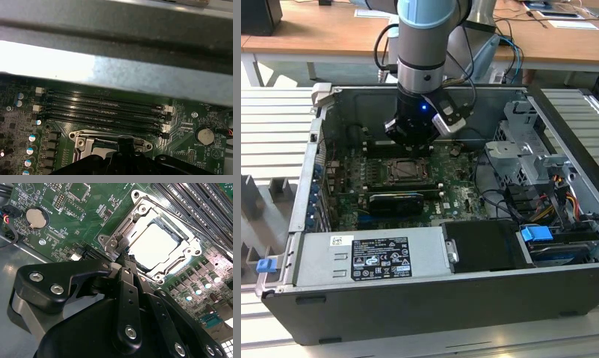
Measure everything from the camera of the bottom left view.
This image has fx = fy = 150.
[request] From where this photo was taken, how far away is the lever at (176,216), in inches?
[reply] roughly 5.6 in
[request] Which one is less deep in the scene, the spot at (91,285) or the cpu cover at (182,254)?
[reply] the spot at (91,285)
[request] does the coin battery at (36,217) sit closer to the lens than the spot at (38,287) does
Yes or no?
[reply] no
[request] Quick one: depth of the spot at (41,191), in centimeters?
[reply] roughly 13.7 cm
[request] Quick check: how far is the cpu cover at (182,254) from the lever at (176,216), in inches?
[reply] roughly 1.8 in
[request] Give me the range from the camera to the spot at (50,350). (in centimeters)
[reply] roughly 4.9 cm
